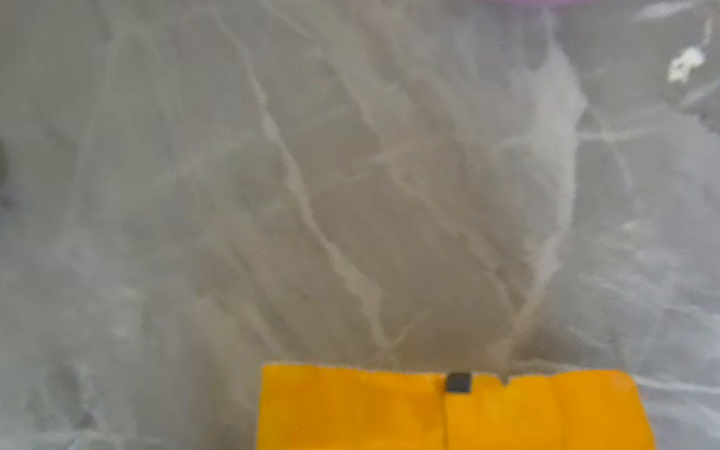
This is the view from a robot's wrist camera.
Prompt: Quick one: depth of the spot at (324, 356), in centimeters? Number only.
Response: 10.9

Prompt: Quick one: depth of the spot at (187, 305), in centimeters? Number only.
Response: 10.8

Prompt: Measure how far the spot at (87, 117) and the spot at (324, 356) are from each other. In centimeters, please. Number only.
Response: 5.1

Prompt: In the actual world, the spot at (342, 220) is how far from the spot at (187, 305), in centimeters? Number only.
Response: 2.9

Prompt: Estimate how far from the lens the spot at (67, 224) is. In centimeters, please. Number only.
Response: 10.7

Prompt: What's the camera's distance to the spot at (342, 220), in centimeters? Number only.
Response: 10.9

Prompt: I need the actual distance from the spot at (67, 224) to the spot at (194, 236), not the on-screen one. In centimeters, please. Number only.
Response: 1.9

